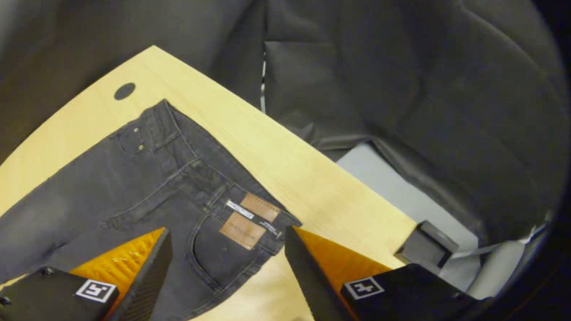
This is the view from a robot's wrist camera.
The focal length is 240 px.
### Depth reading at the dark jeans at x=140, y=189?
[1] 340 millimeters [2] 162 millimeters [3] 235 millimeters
[3] 235 millimeters

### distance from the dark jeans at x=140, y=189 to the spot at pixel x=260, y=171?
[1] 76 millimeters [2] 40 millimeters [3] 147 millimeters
[3] 147 millimeters

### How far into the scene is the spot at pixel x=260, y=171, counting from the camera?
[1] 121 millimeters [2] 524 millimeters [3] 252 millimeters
[3] 252 millimeters

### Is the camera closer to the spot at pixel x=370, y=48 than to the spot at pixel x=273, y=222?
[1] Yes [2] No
[2] No

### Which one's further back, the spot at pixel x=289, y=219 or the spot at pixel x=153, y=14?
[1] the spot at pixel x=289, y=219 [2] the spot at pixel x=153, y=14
[2] the spot at pixel x=153, y=14

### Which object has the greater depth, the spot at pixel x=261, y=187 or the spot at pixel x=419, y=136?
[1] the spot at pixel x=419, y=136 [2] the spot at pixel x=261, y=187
[1] the spot at pixel x=419, y=136

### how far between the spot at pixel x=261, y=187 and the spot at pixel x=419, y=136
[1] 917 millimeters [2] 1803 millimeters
[1] 917 millimeters

